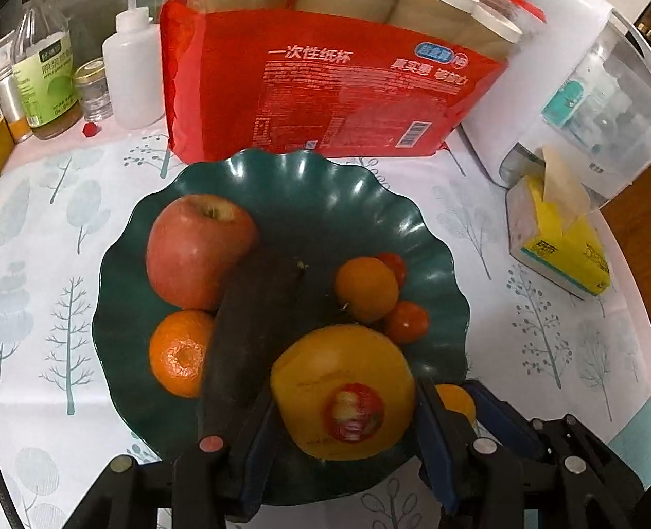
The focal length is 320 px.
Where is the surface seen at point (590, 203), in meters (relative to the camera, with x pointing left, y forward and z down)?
(-0.332, 0.294, -0.093)

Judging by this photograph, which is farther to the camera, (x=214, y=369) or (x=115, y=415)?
(x=115, y=415)

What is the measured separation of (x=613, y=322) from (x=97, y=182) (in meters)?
0.617

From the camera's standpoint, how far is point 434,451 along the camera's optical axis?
0.246 ft

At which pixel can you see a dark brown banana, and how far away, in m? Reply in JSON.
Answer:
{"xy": [254, 327], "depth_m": 0.127}

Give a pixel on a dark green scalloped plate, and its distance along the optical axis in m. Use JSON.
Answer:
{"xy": [398, 198], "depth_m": 0.245}

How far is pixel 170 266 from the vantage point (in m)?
0.148

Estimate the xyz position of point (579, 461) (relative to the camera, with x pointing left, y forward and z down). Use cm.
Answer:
(-6.8, 5.1, 5.0)

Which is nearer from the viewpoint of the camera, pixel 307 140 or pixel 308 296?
pixel 308 296

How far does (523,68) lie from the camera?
0.241 meters

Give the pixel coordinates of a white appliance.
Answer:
(594, 101)

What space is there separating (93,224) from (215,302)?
150mm

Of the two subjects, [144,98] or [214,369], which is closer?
[214,369]

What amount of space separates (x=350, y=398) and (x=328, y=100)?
0.208 m

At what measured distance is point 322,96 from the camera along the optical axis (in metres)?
0.211

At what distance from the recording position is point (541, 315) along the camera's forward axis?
25.8 cm

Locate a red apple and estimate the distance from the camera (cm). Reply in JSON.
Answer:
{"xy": [197, 250], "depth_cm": 14.8}

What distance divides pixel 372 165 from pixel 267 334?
0.225 meters

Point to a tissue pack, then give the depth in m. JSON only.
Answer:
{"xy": [558, 240], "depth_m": 0.248}

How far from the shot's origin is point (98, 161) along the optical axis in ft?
0.777

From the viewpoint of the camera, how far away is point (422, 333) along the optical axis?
195 millimetres

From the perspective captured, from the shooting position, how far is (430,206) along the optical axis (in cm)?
29.0

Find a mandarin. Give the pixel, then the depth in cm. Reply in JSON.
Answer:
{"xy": [179, 353], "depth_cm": 13.7}
